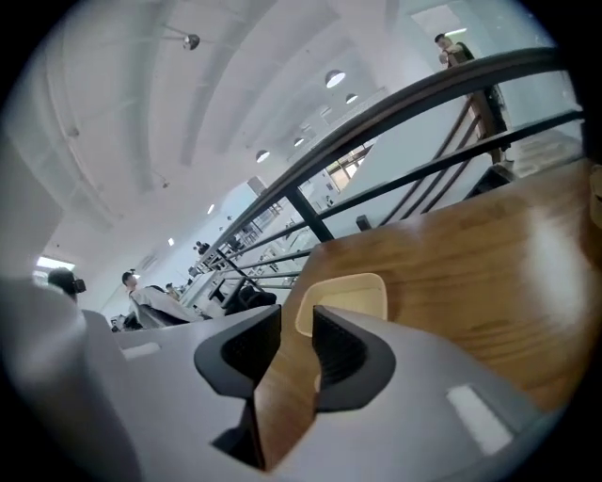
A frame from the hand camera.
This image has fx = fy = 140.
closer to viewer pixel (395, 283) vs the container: pixel (395, 283)
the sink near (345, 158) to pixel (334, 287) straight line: not visible
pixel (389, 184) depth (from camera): 406mm
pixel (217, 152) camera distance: 3866mm
